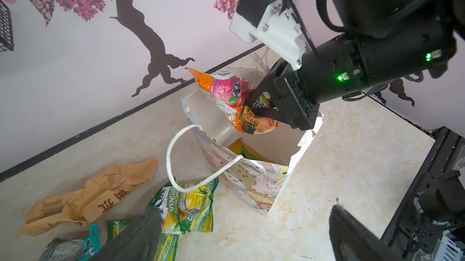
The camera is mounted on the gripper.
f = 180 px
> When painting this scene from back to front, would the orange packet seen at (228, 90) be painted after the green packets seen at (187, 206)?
Yes.
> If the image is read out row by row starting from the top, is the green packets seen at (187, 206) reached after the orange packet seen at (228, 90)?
Yes.
